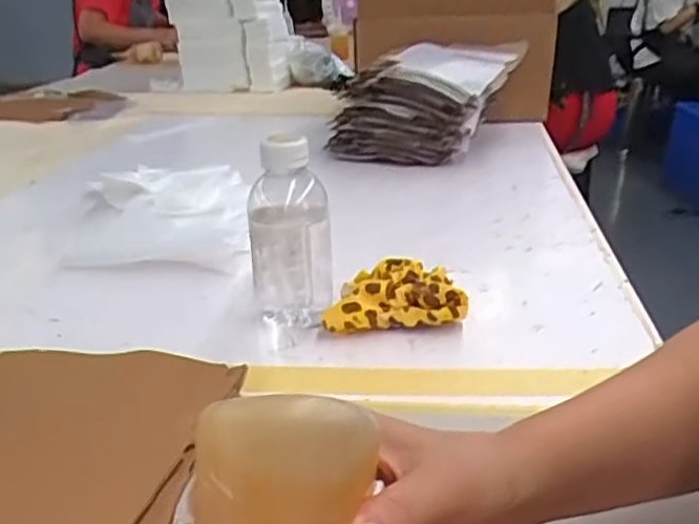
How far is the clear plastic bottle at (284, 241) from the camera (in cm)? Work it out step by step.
Opposite edges: (276, 134), (292, 345)
Physical size: about 17.9 cm
Size in pixels = sqrt((292 - 276)^2 + (345 - 134)^2) = 212 px
Focal length: about 710 px
Distance from the camera = focal length * physical size / size in pixels = 710 * 17.9 / 212 = 59.9 cm
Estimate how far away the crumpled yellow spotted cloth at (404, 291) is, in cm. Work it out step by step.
Opposite edges: (323, 314), (469, 302)
Physical size: about 12.6 cm
Size in pixels = sqrt((469 - 323)^2 + (314 - 302)^2) = 146 px
Distance from the camera = focal length * physical size / size in pixels = 710 * 12.6 / 146 = 61.3 cm
